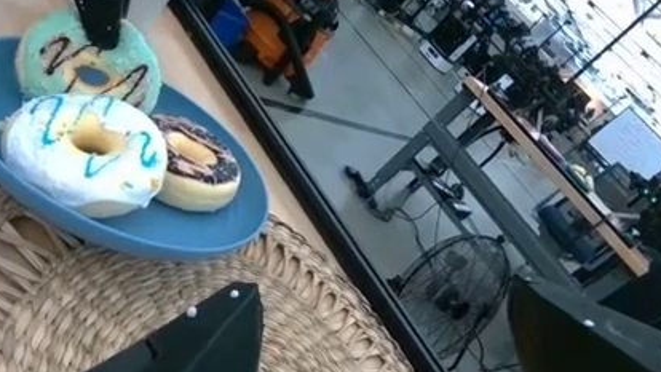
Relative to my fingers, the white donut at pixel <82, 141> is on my left.
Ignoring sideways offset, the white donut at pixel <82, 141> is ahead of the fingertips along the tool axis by 17.6 cm.
